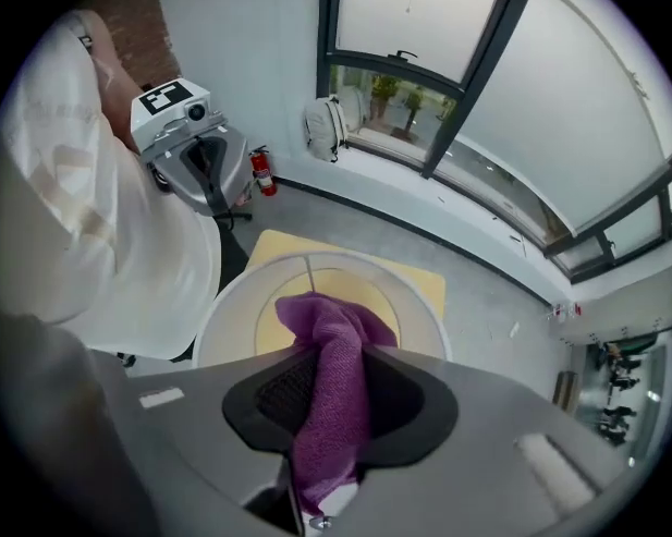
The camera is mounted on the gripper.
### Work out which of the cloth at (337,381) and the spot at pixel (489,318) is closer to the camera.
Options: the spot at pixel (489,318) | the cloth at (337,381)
the cloth at (337,381)

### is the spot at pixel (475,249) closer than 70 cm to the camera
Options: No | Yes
No

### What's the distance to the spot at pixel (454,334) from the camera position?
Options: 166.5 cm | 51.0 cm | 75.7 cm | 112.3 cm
112.3 cm

